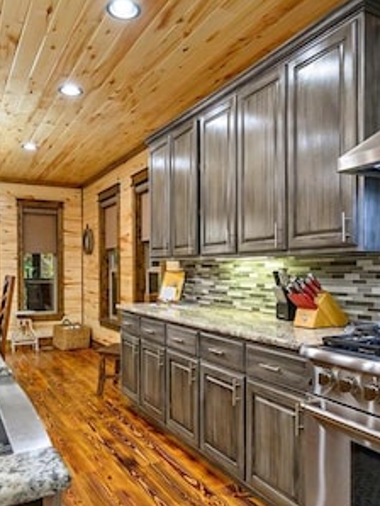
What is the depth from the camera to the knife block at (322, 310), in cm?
263.8
